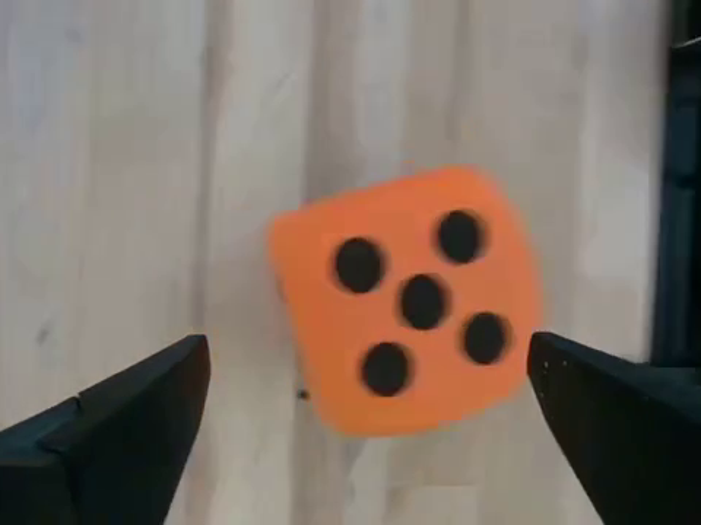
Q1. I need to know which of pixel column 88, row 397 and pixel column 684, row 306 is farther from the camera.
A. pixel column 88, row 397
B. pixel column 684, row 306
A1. B

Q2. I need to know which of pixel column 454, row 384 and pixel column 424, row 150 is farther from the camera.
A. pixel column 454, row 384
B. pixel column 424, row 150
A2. B

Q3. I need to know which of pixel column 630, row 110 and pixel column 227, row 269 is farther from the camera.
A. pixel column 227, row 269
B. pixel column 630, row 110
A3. B

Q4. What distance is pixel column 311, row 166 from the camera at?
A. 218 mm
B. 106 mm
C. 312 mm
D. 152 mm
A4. A

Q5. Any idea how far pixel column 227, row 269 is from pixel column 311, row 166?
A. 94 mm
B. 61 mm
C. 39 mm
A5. B

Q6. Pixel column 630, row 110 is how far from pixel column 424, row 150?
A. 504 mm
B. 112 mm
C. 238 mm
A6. B

